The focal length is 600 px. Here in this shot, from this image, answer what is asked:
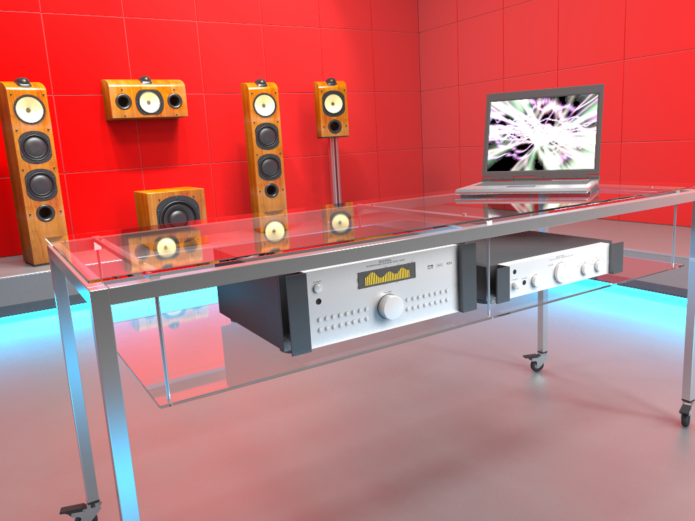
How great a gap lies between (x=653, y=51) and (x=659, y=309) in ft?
5.45

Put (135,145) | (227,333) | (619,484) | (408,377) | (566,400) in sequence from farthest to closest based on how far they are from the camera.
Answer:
(135,145), (408,377), (566,400), (619,484), (227,333)

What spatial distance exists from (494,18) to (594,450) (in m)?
3.76

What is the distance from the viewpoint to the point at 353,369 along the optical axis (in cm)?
230

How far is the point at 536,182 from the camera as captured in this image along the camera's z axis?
172 centimetres

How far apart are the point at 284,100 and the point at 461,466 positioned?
12.1 ft

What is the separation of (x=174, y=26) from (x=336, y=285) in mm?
3736

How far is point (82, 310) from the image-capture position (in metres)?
3.41

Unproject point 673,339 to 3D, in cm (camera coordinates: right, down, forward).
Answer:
(131, 32, 242)

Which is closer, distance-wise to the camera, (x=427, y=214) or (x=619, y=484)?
(x=427, y=214)

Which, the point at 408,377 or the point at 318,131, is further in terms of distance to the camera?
the point at 318,131

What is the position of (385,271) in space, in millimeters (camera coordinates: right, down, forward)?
(71, 21, 1136)

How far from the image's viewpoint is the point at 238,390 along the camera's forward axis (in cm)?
216

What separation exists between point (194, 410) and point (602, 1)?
3.47m

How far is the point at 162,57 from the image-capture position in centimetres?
419

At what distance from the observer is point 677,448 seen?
1.61 m

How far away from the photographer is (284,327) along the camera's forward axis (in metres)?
1.06

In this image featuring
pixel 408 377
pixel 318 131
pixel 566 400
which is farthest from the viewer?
pixel 318 131

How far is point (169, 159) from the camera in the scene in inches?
170

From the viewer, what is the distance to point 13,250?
387 centimetres

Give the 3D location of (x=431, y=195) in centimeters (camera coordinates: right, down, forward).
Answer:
(24, -19, 174)

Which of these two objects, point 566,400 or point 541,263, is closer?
point 541,263

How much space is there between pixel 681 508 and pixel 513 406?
604mm
